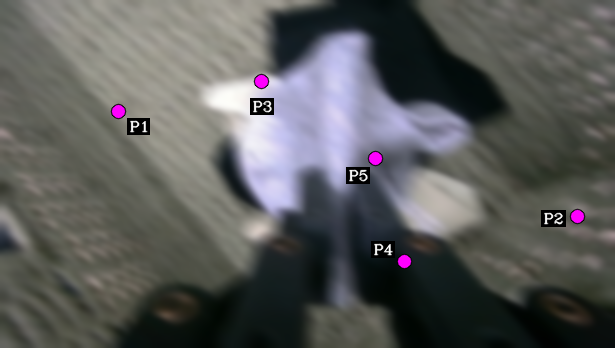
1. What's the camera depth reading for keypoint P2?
~5.3 inches.
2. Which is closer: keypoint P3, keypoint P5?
Keypoint P5.
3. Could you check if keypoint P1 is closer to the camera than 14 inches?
Yes.
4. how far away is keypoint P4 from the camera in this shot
~2.6 inches.
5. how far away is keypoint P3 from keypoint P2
~6.1 inches.
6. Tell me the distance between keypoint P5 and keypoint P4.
~2.6 inches.
